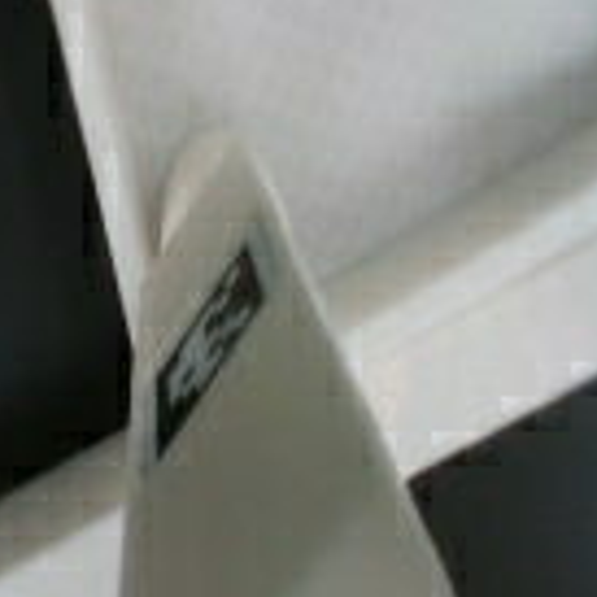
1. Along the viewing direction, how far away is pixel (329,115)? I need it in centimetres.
19.4 centimetres
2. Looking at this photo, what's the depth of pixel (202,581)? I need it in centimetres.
7.4 centimetres
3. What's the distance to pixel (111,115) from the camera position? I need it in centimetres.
16.5 centimetres
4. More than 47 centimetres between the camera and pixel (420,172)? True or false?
false
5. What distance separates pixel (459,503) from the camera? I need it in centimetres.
22.2 centimetres
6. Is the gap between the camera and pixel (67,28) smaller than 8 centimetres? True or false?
false
